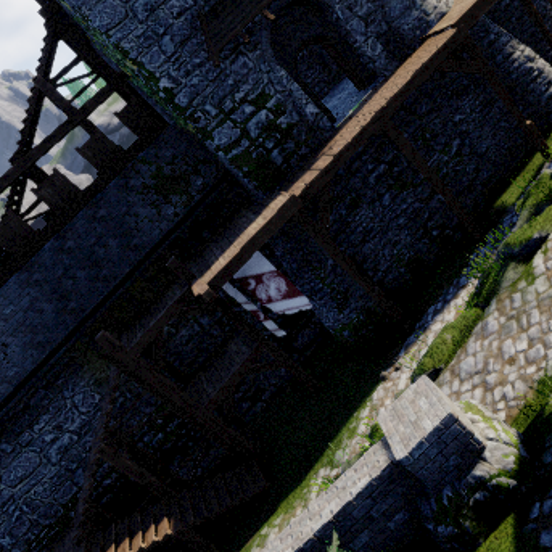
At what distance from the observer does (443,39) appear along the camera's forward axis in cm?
1567

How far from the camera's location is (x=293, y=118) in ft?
58.1

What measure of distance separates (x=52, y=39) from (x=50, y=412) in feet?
43.9

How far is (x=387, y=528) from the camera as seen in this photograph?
7577 millimetres

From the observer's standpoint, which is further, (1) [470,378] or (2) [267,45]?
(2) [267,45]

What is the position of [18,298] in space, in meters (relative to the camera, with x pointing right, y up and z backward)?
(-8.50, -0.64, -18.43)

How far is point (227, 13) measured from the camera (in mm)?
16286

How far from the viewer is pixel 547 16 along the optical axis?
831 inches

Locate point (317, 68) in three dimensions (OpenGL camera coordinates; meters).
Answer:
(2.21, 10.64, -25.37)

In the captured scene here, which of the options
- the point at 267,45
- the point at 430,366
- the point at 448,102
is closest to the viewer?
the point at 430,366

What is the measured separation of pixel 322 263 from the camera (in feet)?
58.3

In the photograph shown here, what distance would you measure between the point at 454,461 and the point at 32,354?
15828 mm

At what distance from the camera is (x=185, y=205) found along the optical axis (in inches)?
767

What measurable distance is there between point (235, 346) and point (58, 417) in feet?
22.0

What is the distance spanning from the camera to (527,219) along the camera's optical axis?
12859 millimetres

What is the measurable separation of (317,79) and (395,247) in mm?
11648

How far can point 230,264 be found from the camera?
15202 millimetres

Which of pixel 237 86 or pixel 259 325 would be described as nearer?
pixel 237 86

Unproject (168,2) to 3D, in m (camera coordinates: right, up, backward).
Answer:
(-3.35, 8.73, -16.14)

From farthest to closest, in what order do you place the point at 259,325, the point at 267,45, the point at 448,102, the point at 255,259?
the point at 259,325 → the point at 448,102 → the point at 267,45 → the point at 255,259

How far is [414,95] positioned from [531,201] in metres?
7.18

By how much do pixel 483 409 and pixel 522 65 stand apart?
15.2 meters
